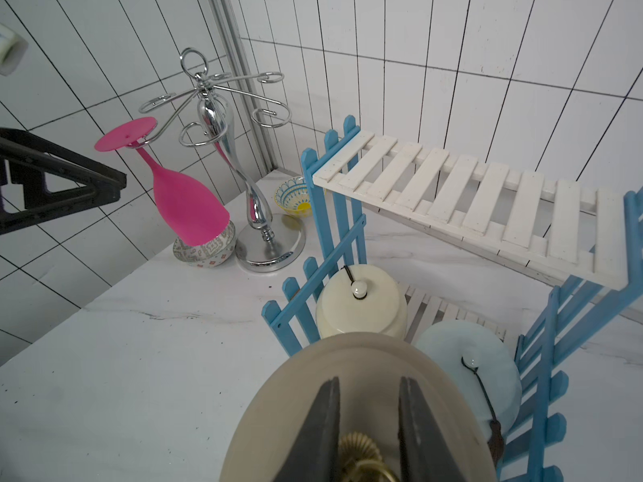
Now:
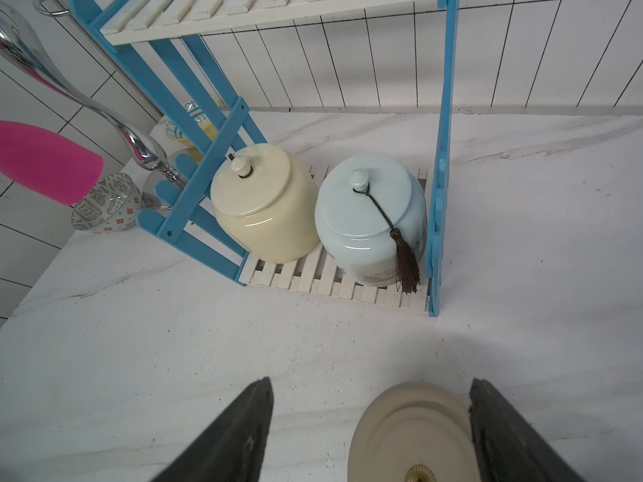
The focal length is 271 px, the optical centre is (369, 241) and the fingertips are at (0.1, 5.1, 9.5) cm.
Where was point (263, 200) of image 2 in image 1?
[370, 328]
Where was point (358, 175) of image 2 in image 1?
[471, 351]
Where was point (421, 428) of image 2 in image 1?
out of view
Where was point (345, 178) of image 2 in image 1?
[454, 343]
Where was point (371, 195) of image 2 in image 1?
[479, 375]
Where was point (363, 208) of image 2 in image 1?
[468, 383]
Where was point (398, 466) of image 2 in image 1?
out of view
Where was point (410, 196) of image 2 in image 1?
[515, 394]
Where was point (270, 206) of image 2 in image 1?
[373, 334]
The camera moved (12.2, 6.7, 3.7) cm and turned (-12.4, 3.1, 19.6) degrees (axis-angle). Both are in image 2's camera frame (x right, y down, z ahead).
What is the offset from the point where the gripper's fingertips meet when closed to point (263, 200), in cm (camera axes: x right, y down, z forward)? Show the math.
Same point in image 1: (370, 328)
Lens distortion: small
Corrected for the turn = (370, 328) rotated by (12.4, -3.1, -19.6) degrees = (374, 265)
Parallax in x = 374 − 263 = 111 px
Pixels from centre = 374 − 369 = 5 px
Depth = (focal length × move right − pixels from centre × move ahead) ÷ parallax = (271 × 12.2 − 5 × 3.7) ÷ 111 = (3306.2 − 18.5) ÷ 111 = 3287.7 ÷ 111 = 29.6 cm
Right of the camera ≈ -11.6 cm
Down from the camera ≈ -4.2 cm
Offset = (right, down, depth) − fingertips = (-11.6, -4.2, 29.6) − (0.1, 5.1, 9.5) = (-11.7, -9.3, 20.1) cm
Would the fingertips close on that exact spot? no
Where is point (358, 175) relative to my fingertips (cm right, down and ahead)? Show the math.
Same point in image 1: (471, 351)
Lens distortion: small
Corrected for the turn = (471, 351) rotated by (12.4, -3.1, -19.6) degrees = (470, 252)
Parallax in x = 470 − 358 = 112 px
Pixels from centre = 470 − 369 = 101 px
Depth = (focal length × move right − pixels from centre × move ahead) ÷ parallax = (271 × 12.2 − 101 × 3.7) ÷ 112 = (3306.2 − 373.7) ÷ 112 = 2932.5 ÷ 112 = 26.2 cm
Right of the camera ≈ -1.1 cm
Down from the camera ≈ -6.0 cm
Offset = (right, down, depth) − fingertips = (-1.1, -6.0, 26.2) − (0.1, 5.1, 9.5) = (-1.2, -11.1, 16.7) cm
Would the fingertips close on that exact spot? no
